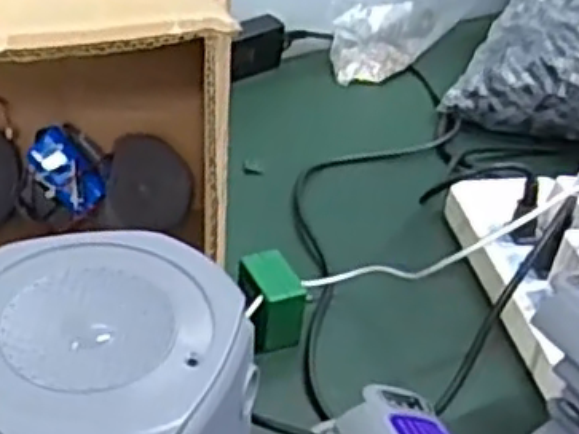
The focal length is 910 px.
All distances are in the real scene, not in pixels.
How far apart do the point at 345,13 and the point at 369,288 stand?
1.270 ft

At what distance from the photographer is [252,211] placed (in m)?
0.785

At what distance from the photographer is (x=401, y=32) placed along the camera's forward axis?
1.049m

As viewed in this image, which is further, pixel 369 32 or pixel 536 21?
pixel 369 32

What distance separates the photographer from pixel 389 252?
2.479ft

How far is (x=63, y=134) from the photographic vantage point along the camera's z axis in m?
0.721

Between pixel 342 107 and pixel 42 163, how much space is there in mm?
360

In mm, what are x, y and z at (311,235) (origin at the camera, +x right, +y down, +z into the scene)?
(17, 16, 761)

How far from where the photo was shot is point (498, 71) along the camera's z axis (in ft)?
2.967

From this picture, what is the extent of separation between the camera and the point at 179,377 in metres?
0.208

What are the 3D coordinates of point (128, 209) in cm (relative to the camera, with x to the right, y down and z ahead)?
(-12.7, -0.5, 70.6)

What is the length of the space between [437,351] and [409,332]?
2.6 cm

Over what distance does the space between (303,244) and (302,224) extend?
0.029 m

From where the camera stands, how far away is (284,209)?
792mm

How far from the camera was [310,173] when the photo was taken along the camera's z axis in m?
0.851

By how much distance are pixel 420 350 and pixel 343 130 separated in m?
0.298

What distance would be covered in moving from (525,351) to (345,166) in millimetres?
268

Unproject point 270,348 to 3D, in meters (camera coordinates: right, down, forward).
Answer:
(-0.015, 0.095, 0.651)

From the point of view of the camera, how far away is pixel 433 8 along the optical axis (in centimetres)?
108.4
